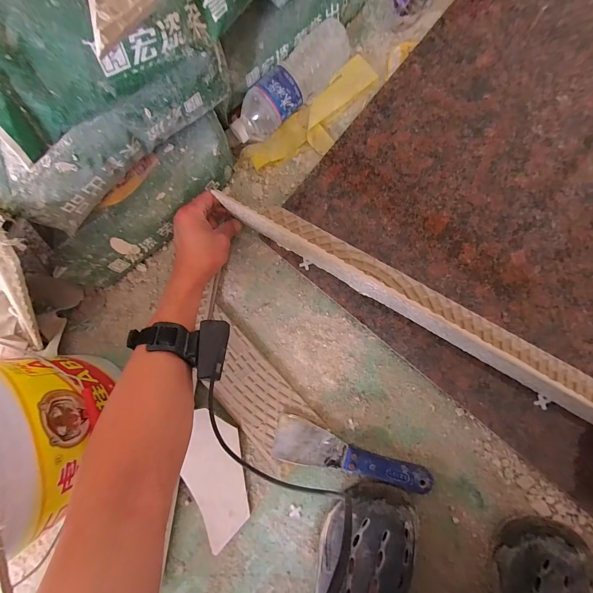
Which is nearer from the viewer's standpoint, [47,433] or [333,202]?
[47,433]

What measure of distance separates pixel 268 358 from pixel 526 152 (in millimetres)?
481

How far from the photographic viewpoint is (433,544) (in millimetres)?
417

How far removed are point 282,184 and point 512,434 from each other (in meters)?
0.487

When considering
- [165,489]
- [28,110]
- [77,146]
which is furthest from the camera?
[77,146]

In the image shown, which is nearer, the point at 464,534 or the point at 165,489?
the point at 165,489

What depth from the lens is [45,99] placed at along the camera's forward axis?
0.233 meters

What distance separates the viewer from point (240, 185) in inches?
19.72

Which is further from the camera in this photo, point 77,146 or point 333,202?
point 333,202

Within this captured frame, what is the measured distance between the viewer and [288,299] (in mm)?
473

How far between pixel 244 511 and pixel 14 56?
548 millimetres

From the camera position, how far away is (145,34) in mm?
250

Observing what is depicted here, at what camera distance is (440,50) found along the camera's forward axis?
0.461 meters

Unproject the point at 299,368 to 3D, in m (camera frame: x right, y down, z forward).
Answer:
(0.005, 0.109, 0.456)

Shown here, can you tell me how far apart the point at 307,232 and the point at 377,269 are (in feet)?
0.384

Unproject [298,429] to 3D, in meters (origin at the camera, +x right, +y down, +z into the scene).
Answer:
(0.003, 0.193, 0.435)

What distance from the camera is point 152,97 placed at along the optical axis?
32.7cm

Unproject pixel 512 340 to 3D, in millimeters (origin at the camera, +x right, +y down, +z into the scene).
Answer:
(289, 59, 402)

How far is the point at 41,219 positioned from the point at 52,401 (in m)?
0.215

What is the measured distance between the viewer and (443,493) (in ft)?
1.354

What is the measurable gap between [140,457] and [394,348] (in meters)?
0.332

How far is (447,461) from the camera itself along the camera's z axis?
1.370 ft

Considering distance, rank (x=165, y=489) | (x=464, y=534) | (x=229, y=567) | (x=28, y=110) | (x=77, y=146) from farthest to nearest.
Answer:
(x=229, y=567)
(x=464, y=534)
(x=77, y=146)
(x=165, y=489)
(x=28, y=110)
